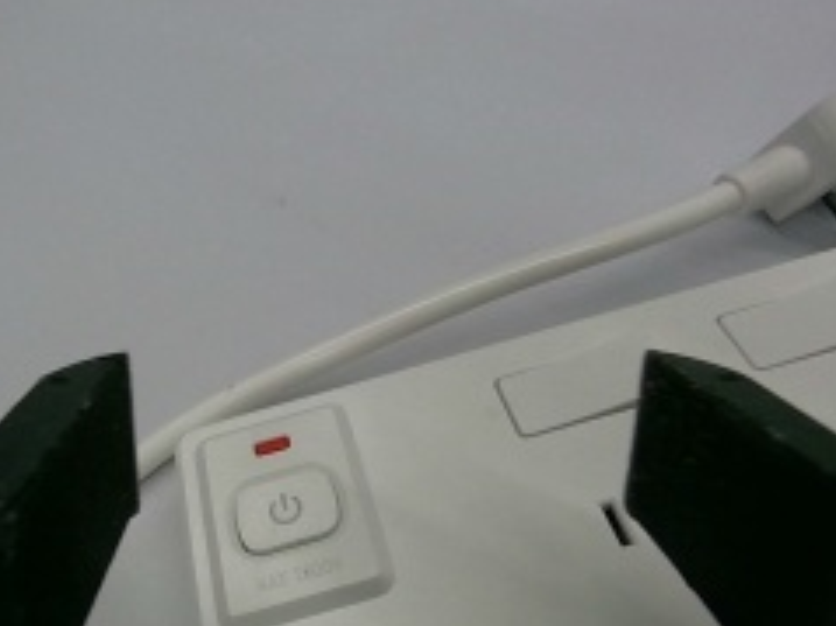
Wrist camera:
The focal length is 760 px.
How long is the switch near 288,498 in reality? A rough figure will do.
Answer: ~0.02 metres
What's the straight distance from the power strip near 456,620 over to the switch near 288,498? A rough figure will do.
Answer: ~0.03 metres
